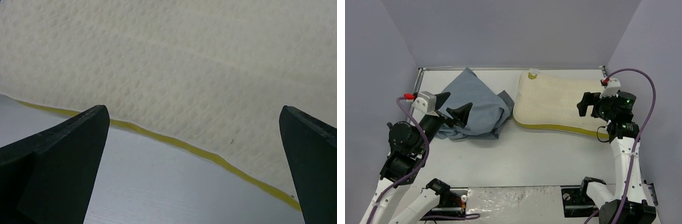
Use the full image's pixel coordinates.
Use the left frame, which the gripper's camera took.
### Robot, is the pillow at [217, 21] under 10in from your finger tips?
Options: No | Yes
Yes

